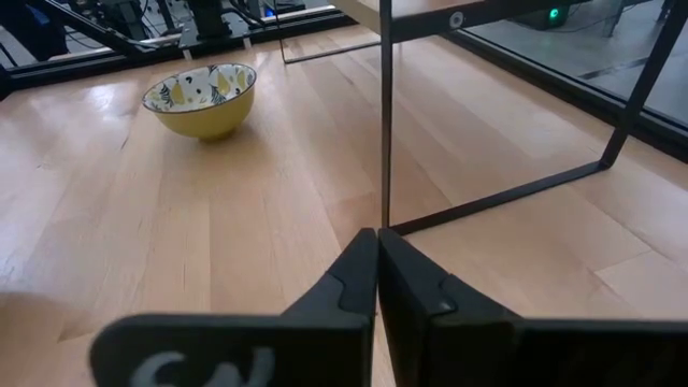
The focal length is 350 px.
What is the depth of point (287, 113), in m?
0.42
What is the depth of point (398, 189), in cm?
29.0
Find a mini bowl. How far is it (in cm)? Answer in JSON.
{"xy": [206, 86], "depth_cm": 42.0}
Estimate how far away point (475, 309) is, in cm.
6.0
